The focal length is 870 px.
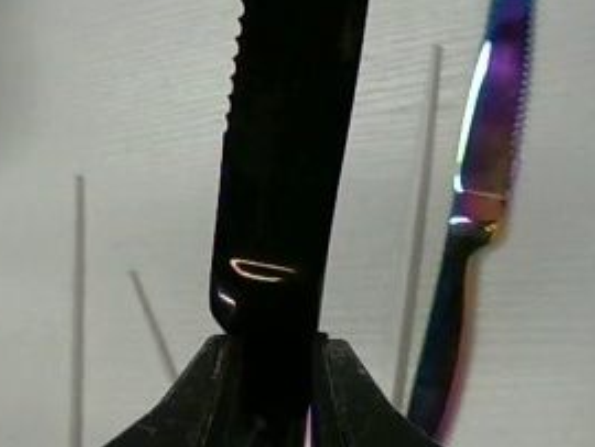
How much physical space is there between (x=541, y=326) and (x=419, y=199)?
0.208ft

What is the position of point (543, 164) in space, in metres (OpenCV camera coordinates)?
(0.086, -0.021, 0.308)

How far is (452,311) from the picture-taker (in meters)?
0.321

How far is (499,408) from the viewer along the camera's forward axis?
1.033 feet

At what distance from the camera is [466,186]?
318mm

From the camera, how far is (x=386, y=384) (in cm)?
33.2

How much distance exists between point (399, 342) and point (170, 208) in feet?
0.371

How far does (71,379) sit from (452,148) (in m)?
0.200

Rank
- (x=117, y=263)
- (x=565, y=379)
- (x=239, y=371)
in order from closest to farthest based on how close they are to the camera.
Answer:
1. (x=239, y=371)
2. (x=565, y=379)
3. (x=117, y=263)

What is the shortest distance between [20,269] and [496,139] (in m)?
0.225

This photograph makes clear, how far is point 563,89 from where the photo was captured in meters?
0.306

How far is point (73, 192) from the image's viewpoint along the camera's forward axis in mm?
389

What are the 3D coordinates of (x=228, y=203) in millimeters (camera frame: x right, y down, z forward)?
(-11, -3, 135)

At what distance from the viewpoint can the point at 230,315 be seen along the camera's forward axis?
0.139m

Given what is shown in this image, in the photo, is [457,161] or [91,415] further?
[91,415]

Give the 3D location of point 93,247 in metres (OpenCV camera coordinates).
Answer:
(-0.091, 0.011, 0.385)

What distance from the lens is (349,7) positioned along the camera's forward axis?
12.6 cm

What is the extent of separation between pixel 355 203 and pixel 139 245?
0.329 ft

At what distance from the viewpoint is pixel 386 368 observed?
332mm

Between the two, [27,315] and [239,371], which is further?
[27,315]

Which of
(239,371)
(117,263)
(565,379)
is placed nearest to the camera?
(239,371)

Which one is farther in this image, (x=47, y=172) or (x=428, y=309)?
(x=47, y=172)

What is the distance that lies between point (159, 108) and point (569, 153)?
169 mm
